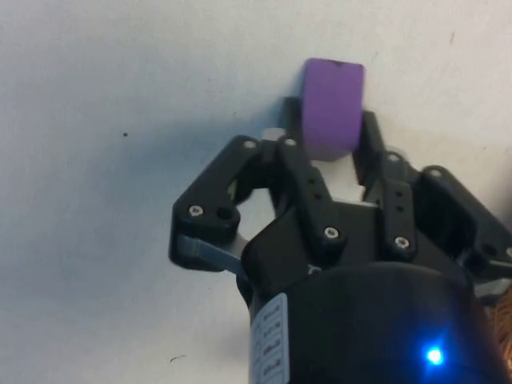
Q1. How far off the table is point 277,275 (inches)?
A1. 5.3 in.

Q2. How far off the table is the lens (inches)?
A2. 8.7 in.

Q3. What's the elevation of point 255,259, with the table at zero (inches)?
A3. 5.1 in.

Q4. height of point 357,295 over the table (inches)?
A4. 6.0 in.

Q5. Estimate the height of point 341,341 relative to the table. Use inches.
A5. 6.4 in.

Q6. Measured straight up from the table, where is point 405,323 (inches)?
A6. 6.3 in.

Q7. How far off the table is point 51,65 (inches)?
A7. 0.0 in.

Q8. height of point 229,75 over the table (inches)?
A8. 0.0 in.

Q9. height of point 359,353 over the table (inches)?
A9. 6.6 in.

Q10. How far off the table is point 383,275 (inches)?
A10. 5.7 in.

